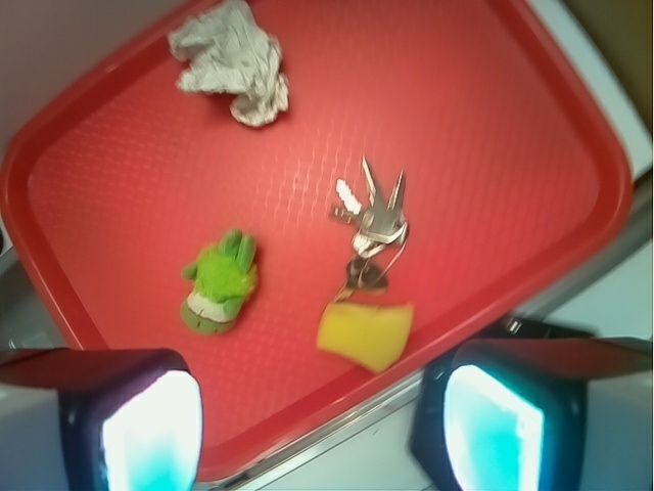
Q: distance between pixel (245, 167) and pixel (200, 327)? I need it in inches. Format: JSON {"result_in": 4.6}
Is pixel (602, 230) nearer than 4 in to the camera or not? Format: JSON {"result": false}
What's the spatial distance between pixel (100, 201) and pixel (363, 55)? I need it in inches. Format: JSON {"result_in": 8.8}
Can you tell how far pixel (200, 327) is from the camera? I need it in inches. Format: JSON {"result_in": 8.7}
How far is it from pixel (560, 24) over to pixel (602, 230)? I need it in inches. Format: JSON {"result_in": 6.3}
